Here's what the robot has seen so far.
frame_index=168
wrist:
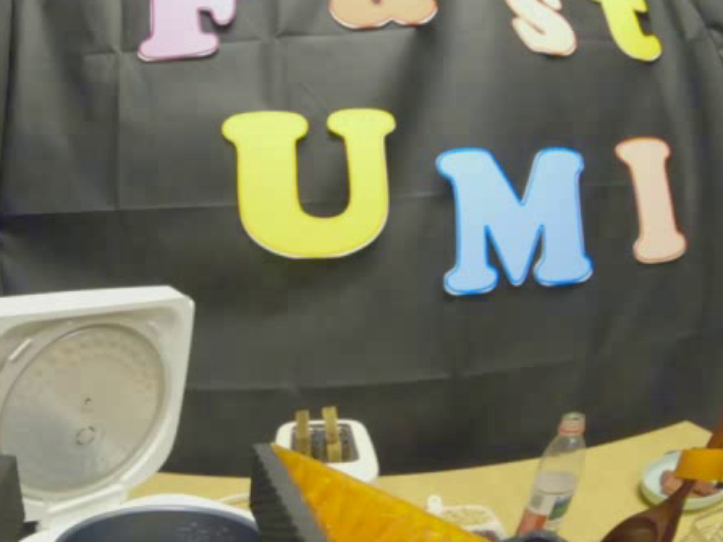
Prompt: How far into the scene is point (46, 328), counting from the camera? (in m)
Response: 0.380 m.

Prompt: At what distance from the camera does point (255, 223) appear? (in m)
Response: 1.022 m.

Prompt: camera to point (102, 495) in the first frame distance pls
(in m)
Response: 0.487 m.

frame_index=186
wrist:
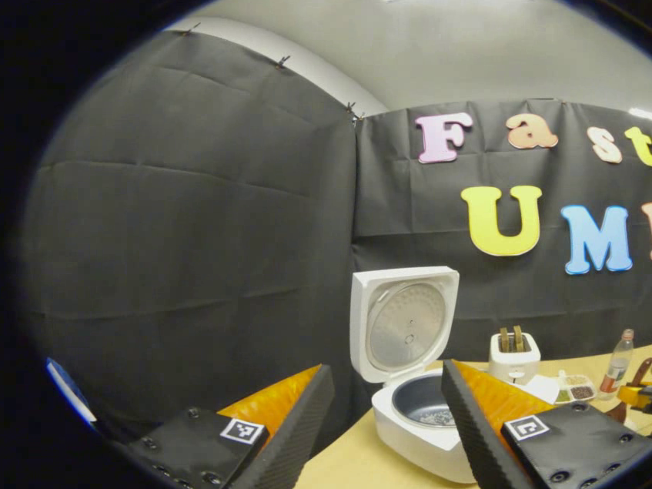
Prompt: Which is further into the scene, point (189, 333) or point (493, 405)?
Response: Point (189, 333).

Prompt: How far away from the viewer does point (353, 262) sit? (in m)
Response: 1.237 m.

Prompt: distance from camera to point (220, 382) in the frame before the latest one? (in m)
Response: 1.014 m.

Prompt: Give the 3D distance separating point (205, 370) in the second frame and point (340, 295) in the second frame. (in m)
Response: 0.722 m.

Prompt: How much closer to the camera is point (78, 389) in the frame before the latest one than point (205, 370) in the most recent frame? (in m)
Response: 0.169 m.

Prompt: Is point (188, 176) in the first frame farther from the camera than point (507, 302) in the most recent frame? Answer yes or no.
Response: Yes.

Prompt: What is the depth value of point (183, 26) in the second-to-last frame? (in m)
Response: 1.059 m.

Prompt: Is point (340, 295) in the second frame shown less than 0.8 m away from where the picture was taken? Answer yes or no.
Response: No.

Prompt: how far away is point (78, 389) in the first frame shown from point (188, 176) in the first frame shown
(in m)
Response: 0.694 m.

